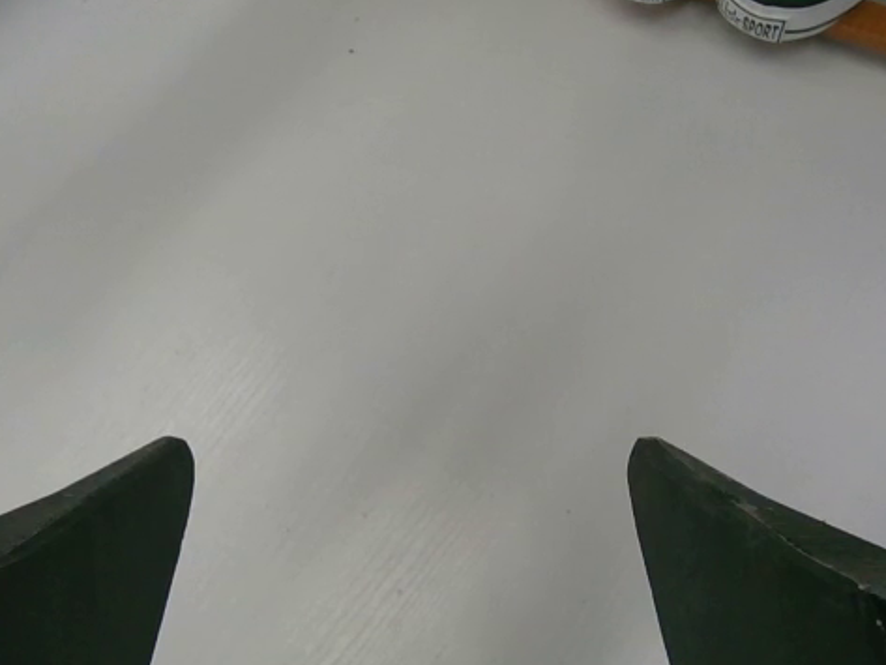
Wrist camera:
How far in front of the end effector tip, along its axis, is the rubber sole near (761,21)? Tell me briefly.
Around 11 inches forward.
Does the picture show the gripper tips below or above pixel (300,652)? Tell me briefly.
The gripper tips appear above pixel (300,652) in the picture.
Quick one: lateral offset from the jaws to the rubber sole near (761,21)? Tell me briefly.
6 inches to the right, roughly.
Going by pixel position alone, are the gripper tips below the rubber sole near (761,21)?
Yes.
